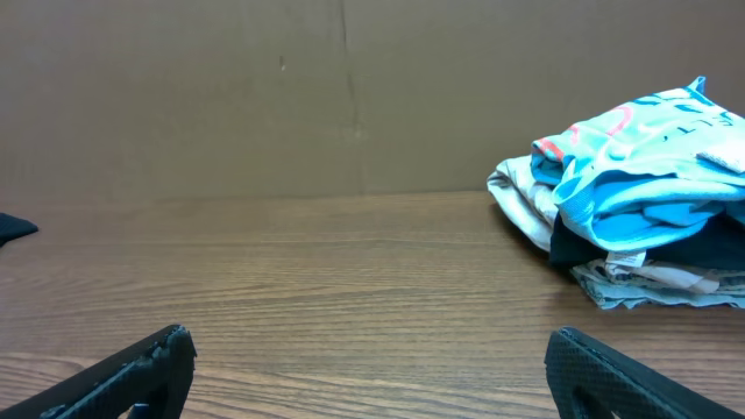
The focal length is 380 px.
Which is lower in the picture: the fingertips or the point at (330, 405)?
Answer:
The point at (330, 405)
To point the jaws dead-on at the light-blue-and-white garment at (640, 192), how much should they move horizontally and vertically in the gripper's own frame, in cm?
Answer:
20.3 cm to the right, 3.5 cm down
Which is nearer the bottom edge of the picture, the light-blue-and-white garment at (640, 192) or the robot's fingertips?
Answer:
The robot's fingertips
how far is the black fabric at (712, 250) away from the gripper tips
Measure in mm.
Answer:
Approximately 328 mm
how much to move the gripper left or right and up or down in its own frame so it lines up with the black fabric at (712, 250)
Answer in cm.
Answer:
26.4 cm to the right, 7.8 cm down
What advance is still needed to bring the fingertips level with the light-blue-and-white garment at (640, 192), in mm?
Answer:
Approximately 190 mm
